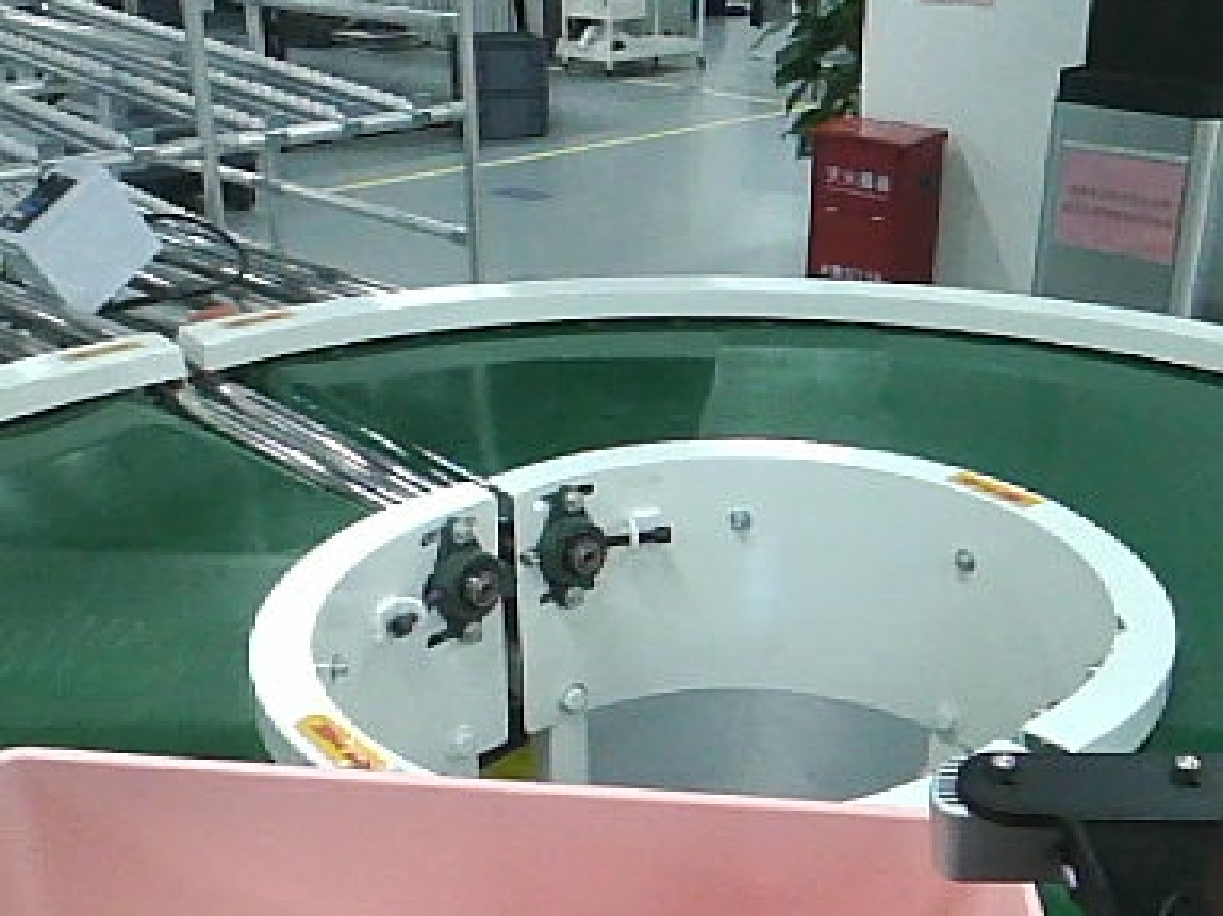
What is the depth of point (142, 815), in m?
0.484
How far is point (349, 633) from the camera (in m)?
1.143
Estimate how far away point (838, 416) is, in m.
1.554
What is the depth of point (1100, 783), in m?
0.374
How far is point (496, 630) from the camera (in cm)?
133.0
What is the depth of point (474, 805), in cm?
49.0
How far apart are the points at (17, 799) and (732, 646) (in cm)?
98.2
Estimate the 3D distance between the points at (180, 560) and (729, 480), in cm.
45.9
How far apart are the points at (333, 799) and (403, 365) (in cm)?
131.2
